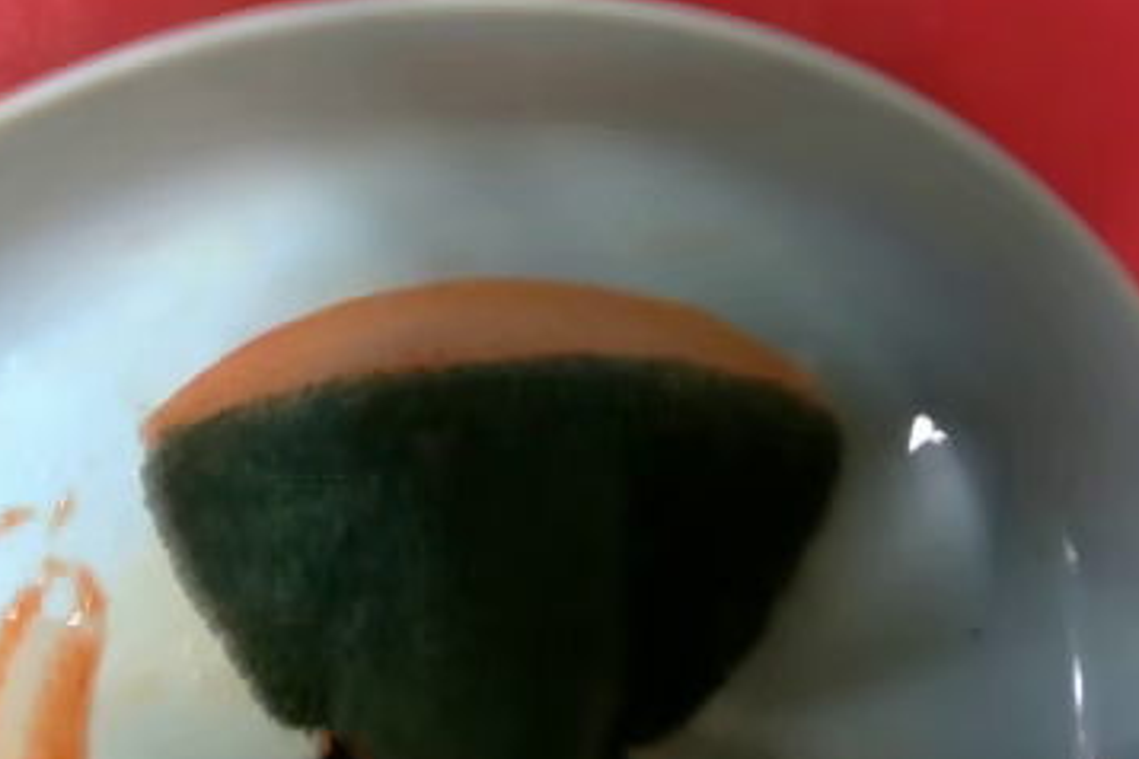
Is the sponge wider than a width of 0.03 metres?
Yes.
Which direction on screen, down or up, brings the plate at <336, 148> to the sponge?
down
